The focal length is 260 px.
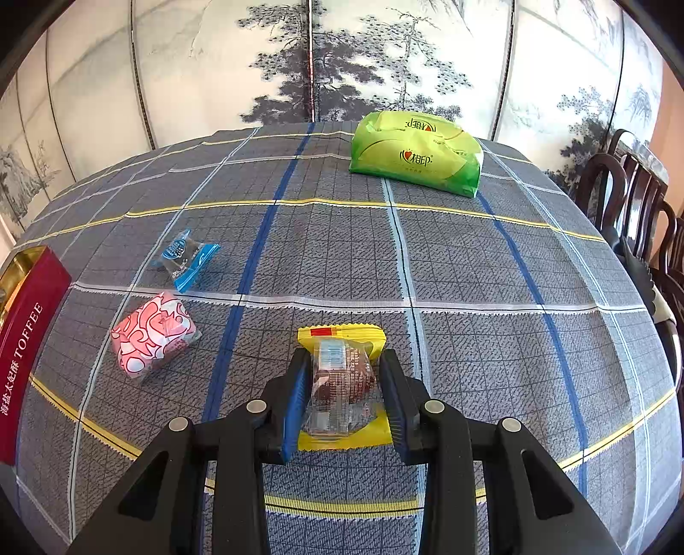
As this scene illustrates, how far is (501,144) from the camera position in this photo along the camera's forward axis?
40.8 centimetres

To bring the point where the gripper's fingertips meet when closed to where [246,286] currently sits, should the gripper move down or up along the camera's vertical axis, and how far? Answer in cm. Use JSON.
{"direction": "up", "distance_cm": 3.9}

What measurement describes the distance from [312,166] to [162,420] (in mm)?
280

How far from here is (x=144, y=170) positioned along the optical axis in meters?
0.330

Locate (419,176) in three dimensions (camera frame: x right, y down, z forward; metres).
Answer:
(0.075, -0.113, 0.236)

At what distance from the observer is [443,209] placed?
22.2 cm

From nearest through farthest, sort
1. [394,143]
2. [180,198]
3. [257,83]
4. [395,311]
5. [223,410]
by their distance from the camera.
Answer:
[223,410], [395,311], [394,143], [180,198], [257,83]

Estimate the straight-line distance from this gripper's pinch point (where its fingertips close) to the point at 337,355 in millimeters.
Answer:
27

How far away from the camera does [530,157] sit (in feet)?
1.932

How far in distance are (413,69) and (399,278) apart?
22.80 inches

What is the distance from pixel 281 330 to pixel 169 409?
7.9 cm

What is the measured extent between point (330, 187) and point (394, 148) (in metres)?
0.074

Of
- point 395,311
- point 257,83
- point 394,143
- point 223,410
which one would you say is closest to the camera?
point 223,410

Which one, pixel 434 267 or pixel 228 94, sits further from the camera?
pixel 228 94

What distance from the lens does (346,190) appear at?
9.41 inches

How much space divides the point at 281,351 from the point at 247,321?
2.9cm

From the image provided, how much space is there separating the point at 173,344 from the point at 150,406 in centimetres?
4.0

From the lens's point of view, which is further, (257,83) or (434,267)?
(257,83)

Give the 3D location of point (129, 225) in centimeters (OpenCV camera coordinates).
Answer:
(-24.1, -7.3, 21.7)

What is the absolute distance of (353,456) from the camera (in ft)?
0.327

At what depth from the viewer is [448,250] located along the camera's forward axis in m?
0.186

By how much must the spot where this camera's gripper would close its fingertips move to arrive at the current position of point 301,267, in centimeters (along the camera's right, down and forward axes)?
(-2.8, -5.1, 4.2)

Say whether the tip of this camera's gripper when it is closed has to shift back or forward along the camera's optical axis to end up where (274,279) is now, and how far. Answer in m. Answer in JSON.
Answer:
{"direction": "forward", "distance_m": 0.036}

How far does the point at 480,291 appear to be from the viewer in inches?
6.34

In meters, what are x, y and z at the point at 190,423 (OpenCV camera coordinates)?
(-0.049, 0.043, 0.066)

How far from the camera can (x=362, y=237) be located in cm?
19.2

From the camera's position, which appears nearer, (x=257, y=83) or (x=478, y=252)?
(x=478, y=252)
